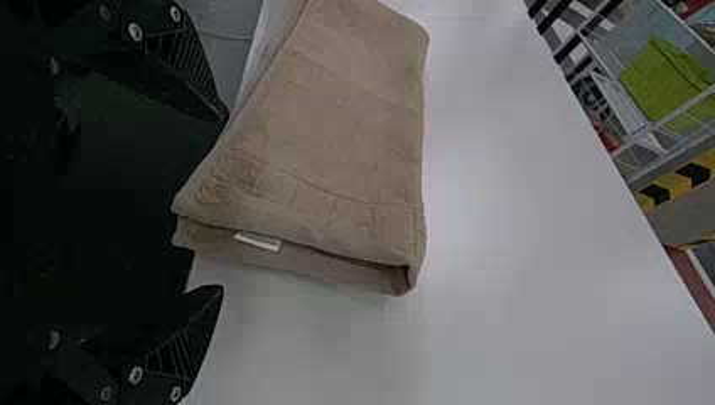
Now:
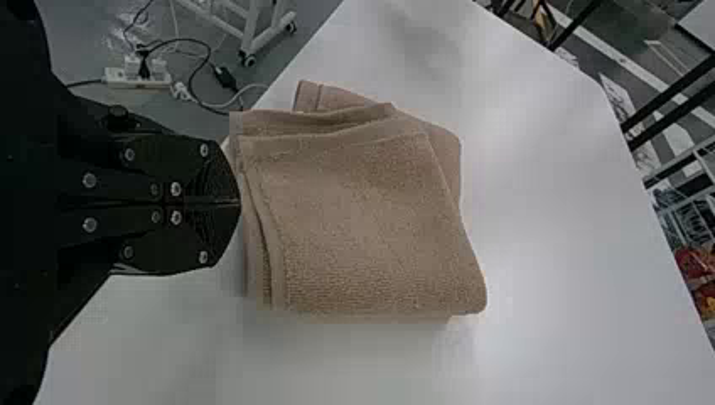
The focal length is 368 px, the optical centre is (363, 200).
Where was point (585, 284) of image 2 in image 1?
[515, 96]
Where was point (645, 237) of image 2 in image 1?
[548, 71]
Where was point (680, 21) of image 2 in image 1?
out of view
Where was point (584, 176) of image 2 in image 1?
[502, 34]
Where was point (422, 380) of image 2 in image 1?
[434, 140]
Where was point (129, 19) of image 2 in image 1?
out of view
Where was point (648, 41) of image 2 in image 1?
out of view
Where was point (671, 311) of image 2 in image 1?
[569, 111]
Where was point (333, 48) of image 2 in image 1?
out of view
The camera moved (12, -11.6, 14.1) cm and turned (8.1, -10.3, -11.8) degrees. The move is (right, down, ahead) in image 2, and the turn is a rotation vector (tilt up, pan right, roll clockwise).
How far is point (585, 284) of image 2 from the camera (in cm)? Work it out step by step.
Match in image 1: (515, 96)
Lens distortion: small
Without the rotation = (515, 96) rotated by (-8.1, 10.3, 11.8) degrees = (609, 185)
Parallax in y = 185 − 284 = -99 px
Pixels from centre = 185 − 200 = -15 px
Depth = (focal length × move down − pixels from centre × move ahead) / parallax = (368 × (-11.6) − (-15) × 14.1) / (-99) = (-4268.8 − (-211.5)) / (-99) = -4057.3 / (-99) = 41.0 cm
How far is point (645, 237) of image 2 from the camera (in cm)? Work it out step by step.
Match in image 1: (548, 71)
Lens distortion: small
Without the rotation = (548, 71) rotated by (-8.1, 10.3, 11.8) degrees = (652, 165)
Parallax in y = 165 − 237 = -72 px
Pixels from centre = 165 − 200 = -35 px
Depth = (focal length × move down − pixels from centre × move ahead) / parallax = (368 × (-11.6) − (-35) × 14.1) / (-72) = (-4268.8 − (-493.5)) / (-72) = -3775.3 / (-72) = 52.4 cm
